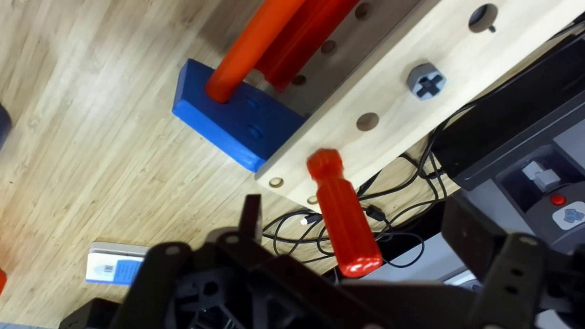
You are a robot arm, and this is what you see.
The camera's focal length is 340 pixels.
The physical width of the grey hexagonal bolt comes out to 0.02 metres.
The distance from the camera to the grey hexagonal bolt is 0.19 metres.
